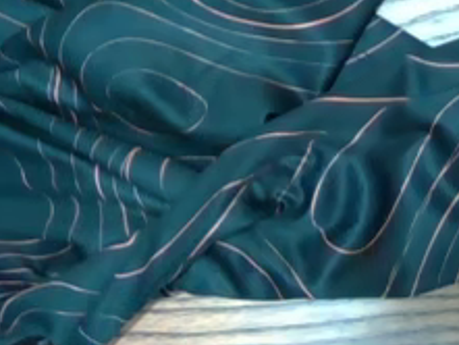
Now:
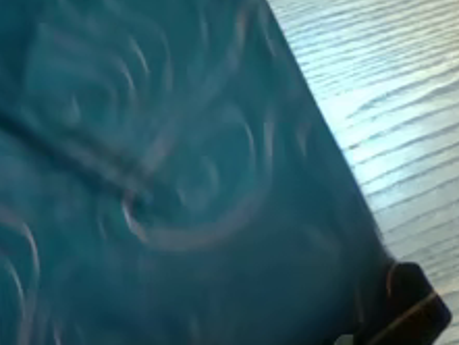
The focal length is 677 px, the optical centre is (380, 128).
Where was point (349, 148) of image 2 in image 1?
out of view
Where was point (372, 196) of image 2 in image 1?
out of view
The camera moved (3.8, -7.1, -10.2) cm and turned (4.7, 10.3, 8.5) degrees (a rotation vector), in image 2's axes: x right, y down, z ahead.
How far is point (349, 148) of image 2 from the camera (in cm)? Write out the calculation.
Same point in image 1: out of view, so can't triangulate
Depth ~ 39.6 cm
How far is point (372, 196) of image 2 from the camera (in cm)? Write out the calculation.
Same point in image 1: out of view, so can't triangulate
Depth ~ 39.3 cm
